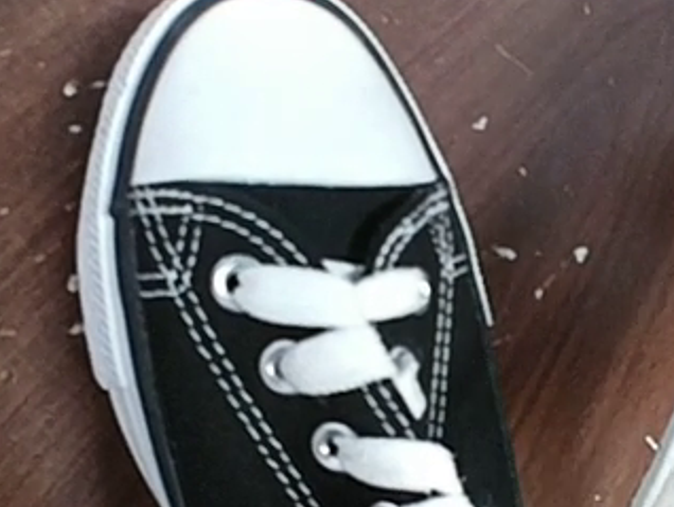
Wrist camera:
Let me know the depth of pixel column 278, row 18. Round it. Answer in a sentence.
Measured from the camera, pixel column 278, row 18 is 14 cm away.
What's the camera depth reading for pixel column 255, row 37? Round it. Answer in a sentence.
The depth of pixel column 255, row 37 is 14 cm.
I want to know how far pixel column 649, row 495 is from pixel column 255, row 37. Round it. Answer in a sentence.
Measured in 3D, the distance from pixel column 649, row 495 to pixel column 255, row 37 is 19 cm.
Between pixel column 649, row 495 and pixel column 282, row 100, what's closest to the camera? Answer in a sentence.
The nearer to the camera, of pixel column 649, row 495 and pixel column 282, row 100, is pixel column 282, row 100.
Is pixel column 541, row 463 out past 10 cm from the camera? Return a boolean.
True
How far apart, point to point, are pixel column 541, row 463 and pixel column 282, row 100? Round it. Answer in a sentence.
Between pixel column 541, row 463 and pixel column 282, row 100, the distance is 13 cm.
